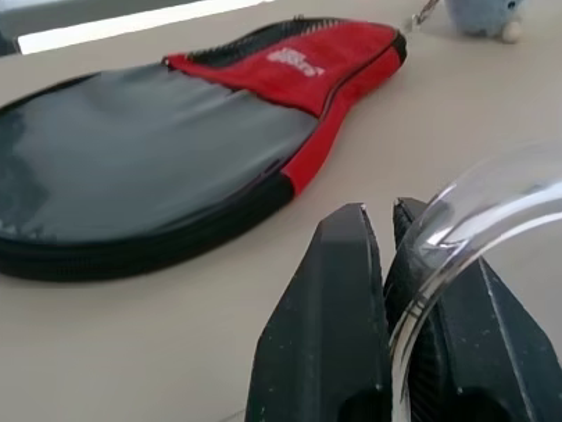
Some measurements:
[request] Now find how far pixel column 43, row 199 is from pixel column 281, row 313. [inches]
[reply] 7.5 in
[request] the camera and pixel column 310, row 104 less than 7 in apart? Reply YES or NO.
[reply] NO
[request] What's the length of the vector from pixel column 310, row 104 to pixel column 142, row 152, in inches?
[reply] 3.4 in
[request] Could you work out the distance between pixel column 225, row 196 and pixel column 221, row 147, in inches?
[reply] 1.7 in
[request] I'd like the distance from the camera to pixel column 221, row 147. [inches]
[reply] 10.2 in
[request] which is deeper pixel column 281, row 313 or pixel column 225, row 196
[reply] pixel column 225, row 196
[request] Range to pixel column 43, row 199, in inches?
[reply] 9.1 in
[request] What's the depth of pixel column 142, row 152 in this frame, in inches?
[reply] 10.3 in
